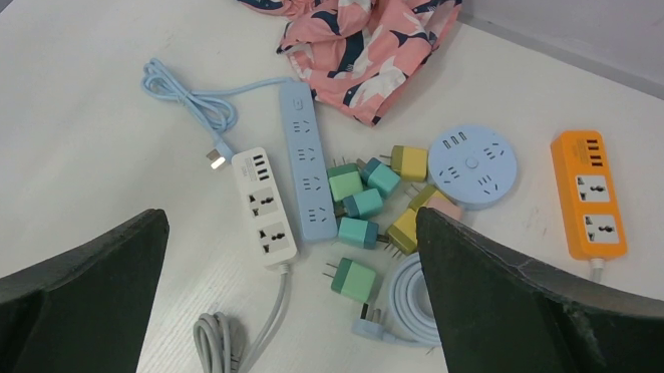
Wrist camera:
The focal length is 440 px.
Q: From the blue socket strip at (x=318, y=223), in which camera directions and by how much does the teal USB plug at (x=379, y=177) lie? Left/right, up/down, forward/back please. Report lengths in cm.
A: Right by 7.6cm, up by 5.6cm, forward by 0.2cm.
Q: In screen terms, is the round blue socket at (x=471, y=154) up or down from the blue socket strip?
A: Up.
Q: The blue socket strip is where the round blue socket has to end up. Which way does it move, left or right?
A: Left.
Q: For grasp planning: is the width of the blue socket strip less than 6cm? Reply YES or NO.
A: YES.
